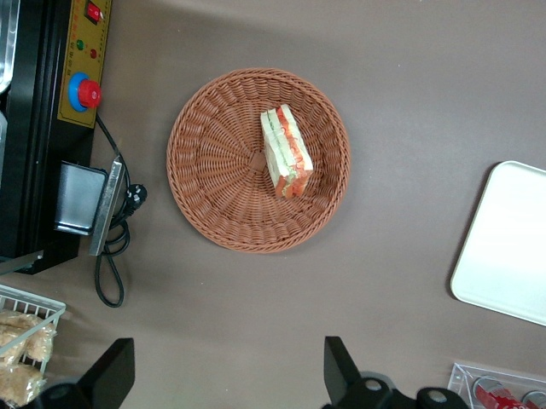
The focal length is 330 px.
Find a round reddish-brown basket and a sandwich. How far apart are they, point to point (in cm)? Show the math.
Round reddish-brown basket: pixel (213, 162), depth ≈ 56.7 cm
Sandwich: pixel (286, 152), depth ≈ 47.1 cm
Gap in the image plane ≈ 12.1 cm
Depth gap = 56.7 - 47.1 = 9.6 cm
Distance = √(gap in the image plane² + depth gap²) = √(12.1² + 9.6²) = 15.4 cm
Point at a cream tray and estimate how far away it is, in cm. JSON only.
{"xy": [508, 247], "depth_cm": 59.4}
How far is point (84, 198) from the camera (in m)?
0.515
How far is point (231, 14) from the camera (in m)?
0.555
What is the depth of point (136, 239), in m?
0.592
